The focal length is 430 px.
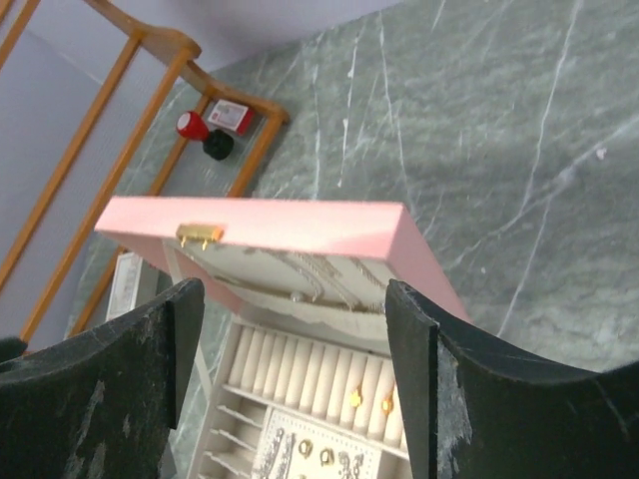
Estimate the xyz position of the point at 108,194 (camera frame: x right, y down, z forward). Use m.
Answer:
(-0.239, -0.051, 0.481)

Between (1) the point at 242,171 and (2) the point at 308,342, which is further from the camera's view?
(1) the point at 242,171

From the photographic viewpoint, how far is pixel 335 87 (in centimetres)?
56.6

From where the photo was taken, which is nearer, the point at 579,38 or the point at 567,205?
the point at 567,205

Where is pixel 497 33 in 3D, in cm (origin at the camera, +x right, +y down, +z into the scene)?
(19.2, -22.2, 46.7)

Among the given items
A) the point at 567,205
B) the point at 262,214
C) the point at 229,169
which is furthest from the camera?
the point at 229,169

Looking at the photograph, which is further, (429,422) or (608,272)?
(608,272)

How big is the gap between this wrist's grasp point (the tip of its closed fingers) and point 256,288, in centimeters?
22.3

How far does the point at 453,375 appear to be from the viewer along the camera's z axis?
0.256ft

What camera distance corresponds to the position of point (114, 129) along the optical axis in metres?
0.58

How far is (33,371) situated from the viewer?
0.07 metres

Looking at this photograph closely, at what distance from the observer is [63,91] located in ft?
2.49

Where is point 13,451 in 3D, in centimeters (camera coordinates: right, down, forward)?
(-4.0, 2.8, 5.5)

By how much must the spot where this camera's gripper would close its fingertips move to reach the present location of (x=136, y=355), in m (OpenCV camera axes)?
(-0.031, 0.007, -0.057)

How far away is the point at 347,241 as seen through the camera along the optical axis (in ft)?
0.62

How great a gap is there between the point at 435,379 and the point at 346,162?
44.7 centimetres

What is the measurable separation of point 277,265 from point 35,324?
33.7cm

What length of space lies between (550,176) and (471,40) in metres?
0.19

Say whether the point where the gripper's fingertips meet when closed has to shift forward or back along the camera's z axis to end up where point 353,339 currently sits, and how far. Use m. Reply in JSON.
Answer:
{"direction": "forward", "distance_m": 0.216}

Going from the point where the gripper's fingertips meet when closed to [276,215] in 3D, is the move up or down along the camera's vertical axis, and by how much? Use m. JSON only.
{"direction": "up", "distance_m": 0.030}

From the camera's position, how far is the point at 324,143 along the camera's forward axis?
21.45 inches

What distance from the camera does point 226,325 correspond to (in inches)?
20.99

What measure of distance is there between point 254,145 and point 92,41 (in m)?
0.38

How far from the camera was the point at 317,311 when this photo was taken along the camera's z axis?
33.7cm

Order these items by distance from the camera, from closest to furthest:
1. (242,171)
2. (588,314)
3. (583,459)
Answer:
(583,459) < (588,314) < (242,171)

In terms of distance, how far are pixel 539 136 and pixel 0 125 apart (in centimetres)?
76.7

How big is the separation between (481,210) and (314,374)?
0.720 ft
